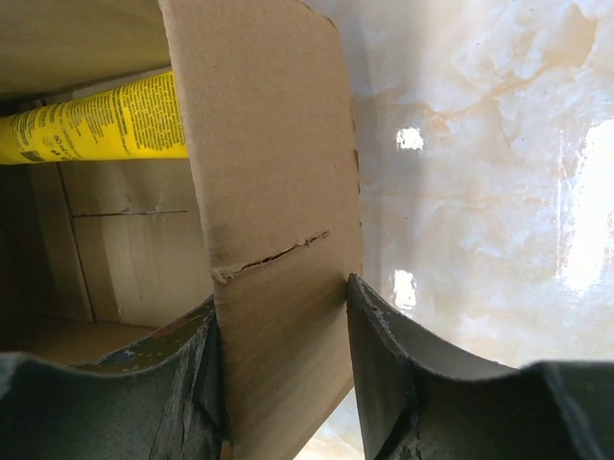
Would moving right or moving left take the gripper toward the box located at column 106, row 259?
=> left
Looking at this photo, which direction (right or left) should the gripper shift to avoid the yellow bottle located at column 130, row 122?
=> right
